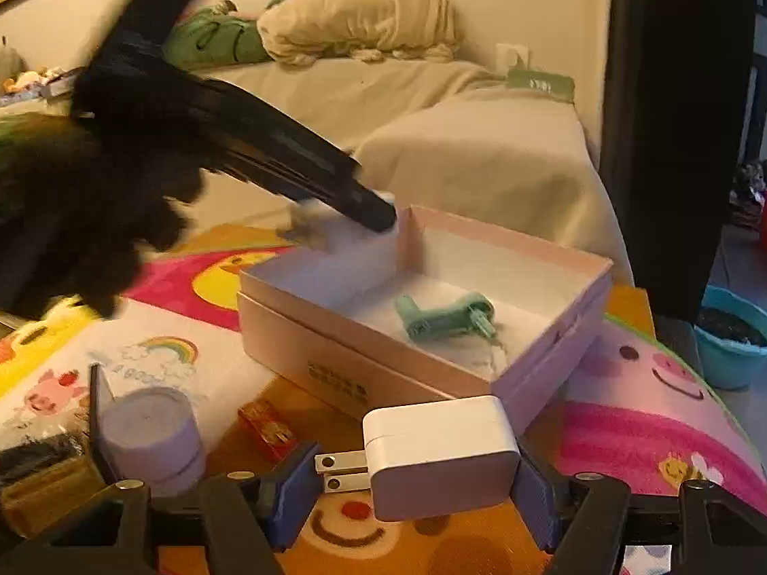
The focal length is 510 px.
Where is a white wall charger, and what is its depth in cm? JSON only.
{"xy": [440, 455], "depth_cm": 11.2}
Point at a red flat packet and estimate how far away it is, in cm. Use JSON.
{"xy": [267, 428], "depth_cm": 28.1}
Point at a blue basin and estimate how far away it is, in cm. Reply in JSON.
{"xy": [736, 350], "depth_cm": 112.3}
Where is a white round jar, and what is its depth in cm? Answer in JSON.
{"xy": [155, 438], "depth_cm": 22.6}
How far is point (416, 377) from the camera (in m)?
0.26
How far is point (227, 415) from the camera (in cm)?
30.6
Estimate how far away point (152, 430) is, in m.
0.23
